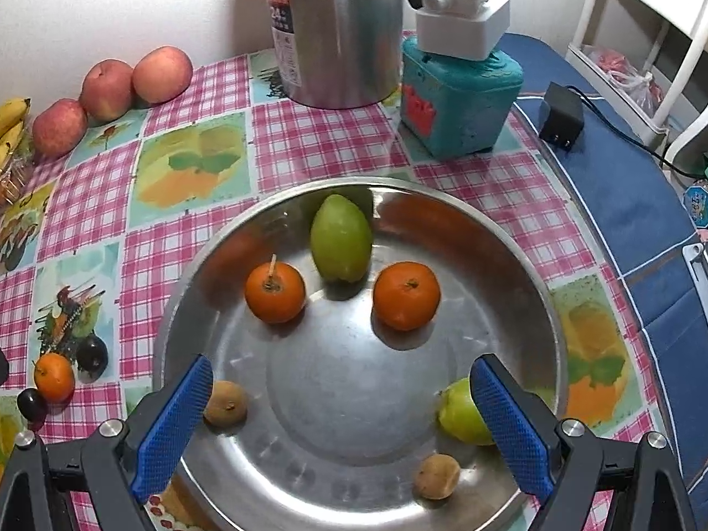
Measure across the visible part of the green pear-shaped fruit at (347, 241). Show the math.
Actual size ≈ 3.8 cm
Opposite edges: (309, 237), (373, 244)
Apparent size = √((373 - 309)² + (244 - 237)²) = 64 px
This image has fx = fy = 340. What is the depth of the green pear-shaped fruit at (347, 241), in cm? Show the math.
Depth = focal length · actual size / apparent size = 340 · 3.8 / 64 = 20.2 cm
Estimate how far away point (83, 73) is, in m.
0.30
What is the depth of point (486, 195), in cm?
24.9
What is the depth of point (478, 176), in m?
0.26
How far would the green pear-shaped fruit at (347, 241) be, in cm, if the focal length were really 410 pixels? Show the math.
Depth = focal length · actual size / apparent size = 410 · 3.8 / 64 = 24.3 cm
